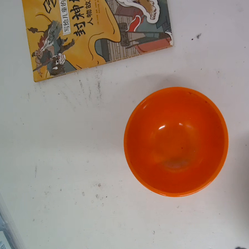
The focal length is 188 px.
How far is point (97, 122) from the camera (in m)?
0.281
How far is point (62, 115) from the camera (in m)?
0.293
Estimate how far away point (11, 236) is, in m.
0.284
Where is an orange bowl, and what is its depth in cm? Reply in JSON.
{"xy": [175, 141], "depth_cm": 24.7}
